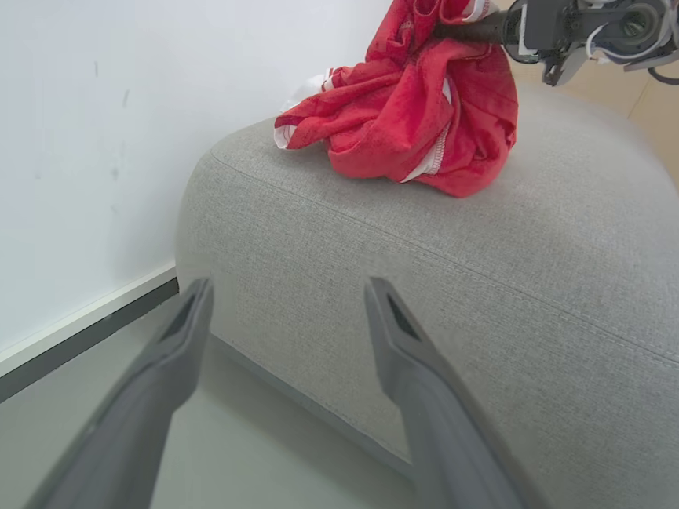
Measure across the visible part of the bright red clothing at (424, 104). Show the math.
Actual size ~ 15.3 cm
Opposite edges: (366, 52), (499, 171)
Apparent size = sqrt((499 - 366)**2 + (171 - 52)**2) = 178 px
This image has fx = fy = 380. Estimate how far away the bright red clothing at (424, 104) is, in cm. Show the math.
Distance = focal length * actual size / apparent size = 380 * 15.3 / 178 = 32.7 cm
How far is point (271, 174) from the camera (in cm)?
37.2
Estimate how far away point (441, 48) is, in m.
0.290
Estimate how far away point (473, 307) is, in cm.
29.7
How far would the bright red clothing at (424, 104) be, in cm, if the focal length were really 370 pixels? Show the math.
Distance = focal length * actual size / apparent size = 370 * 15.3 / 178 = 31.8 cm
